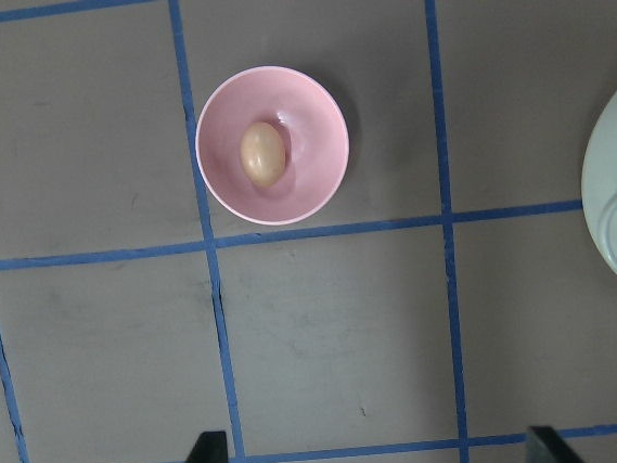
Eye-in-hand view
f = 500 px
### check: width of the egg at 262,152 < 2 cm?
no

